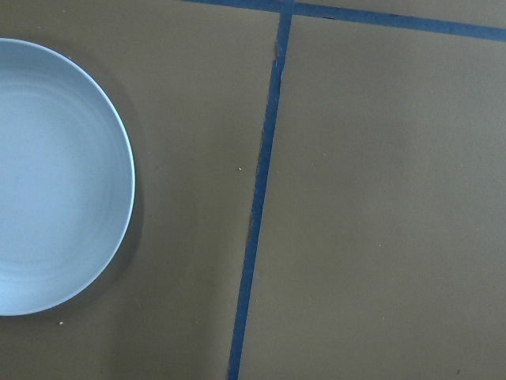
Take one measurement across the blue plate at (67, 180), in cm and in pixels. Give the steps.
Actual size ≈ 19.7 cm
Opposite edges: (67, 59), (67, 299)
Apparent size = 299 − 59 = 240 px
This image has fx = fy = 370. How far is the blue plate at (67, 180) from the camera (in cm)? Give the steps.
Depth = focal length × actual size / apparent size = 370 × 19.7 / 240 = 30.4 cm
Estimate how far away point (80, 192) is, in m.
0.32
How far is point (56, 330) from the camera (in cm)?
33.1
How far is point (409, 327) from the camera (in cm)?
31.8
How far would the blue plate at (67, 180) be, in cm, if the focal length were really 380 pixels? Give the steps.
Depth = focal length × actual size / apparent size = 380 × 19.7 / 240 = 31.2 cm
